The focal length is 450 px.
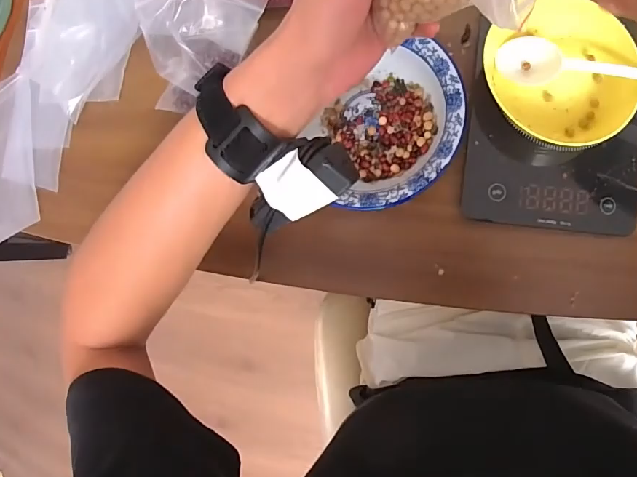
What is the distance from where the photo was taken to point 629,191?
0.283 m

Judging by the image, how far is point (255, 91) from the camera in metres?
0.229

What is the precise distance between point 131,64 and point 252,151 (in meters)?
0.266

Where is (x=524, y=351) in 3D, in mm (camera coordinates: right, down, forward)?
(207, 120, 416)

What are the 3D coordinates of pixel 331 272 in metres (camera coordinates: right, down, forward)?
(0.010, 0.028, 0.377)

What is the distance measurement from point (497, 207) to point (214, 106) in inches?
8.49

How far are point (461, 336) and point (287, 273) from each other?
0.655 ft

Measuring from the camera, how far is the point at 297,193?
0.264m

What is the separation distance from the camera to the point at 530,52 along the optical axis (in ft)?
0.972

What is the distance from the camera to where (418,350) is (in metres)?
0.460

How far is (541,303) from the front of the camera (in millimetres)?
325

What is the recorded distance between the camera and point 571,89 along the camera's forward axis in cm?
29.2

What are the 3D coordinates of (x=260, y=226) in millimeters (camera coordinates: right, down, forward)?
(-37, -7, 284)

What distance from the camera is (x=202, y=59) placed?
1.049 ft

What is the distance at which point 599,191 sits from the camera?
0.291 metres
